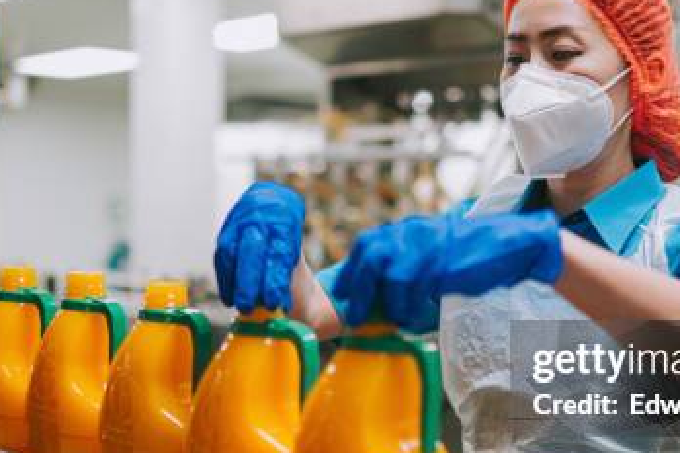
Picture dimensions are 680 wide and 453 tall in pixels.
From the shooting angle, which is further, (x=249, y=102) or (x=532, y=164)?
(x=249, y=102)

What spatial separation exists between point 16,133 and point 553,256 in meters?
10.9

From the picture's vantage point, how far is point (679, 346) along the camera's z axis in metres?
0.82

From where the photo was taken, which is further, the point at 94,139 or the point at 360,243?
the point at 94,139

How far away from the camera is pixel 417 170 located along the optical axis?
3.70 metres

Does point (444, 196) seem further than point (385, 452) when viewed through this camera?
Yes

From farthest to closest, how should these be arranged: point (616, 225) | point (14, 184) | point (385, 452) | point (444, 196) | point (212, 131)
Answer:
point (14, 184), point (212, 131), point (444, 196), point (616, 225), point (385, 452)

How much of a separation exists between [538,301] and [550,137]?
7.3 inches

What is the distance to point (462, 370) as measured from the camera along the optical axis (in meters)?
1.11

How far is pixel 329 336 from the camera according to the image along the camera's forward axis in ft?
3.65

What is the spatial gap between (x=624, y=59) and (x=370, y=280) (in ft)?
1.84

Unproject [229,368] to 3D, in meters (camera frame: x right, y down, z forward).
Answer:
(-0.09, 0.11, 0.75)

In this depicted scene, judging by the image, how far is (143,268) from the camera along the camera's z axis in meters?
4.67

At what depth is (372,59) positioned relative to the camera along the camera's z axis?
142 inches

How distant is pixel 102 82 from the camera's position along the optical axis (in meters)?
10.6

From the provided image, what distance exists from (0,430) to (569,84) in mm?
700

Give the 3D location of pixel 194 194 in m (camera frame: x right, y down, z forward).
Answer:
(-0.72, -0.16, 4.76)

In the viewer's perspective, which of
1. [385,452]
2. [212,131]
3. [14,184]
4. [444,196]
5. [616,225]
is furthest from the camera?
[14,184]

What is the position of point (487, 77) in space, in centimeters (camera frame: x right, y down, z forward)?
(55, -56, 352)

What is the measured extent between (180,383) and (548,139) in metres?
0.48

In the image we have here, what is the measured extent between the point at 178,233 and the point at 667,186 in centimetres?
379

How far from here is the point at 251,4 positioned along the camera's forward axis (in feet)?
21.4

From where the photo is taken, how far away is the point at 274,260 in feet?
2.52
